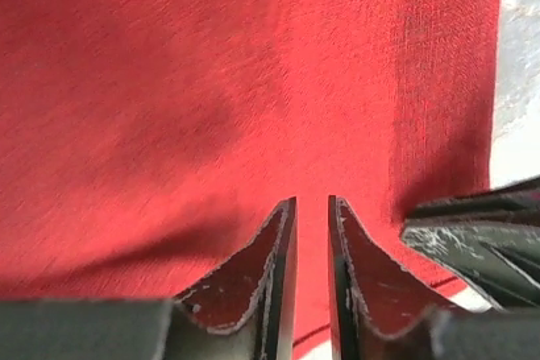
The camera is separated from the red fabric at 161,30 by 0.14 m.
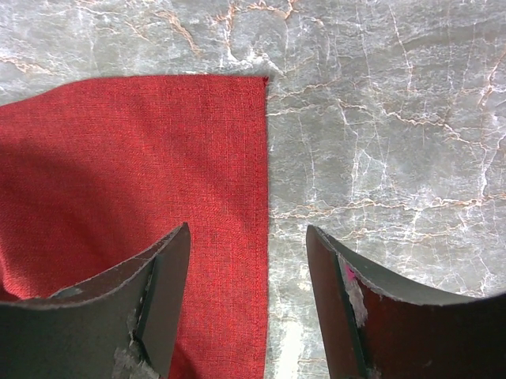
The camera is separated from the red fabric at 111,161 by 0.20 m.
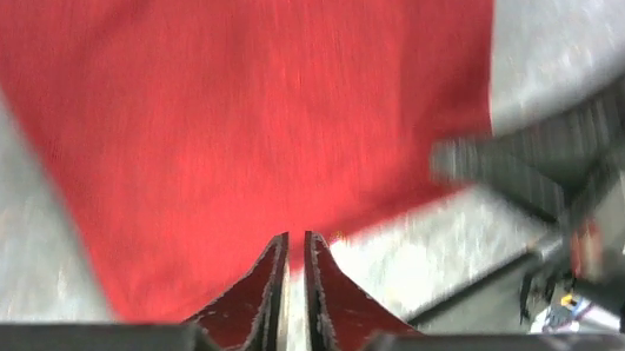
The camera is separated from the red fabric at 227,74 by 0.21 m.
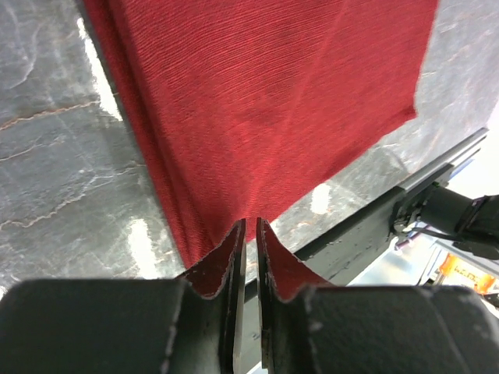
The camera is separated from the dark red rectangular cloth napkin at 252,97 by 0.16 m.
